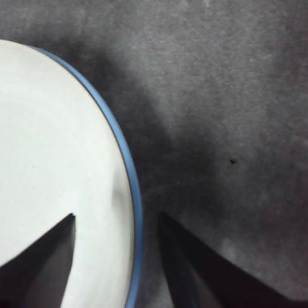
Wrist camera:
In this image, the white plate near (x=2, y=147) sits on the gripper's left.
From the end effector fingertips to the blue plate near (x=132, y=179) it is 2.0 cm.
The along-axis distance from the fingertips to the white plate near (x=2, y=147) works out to 6.2 cm.
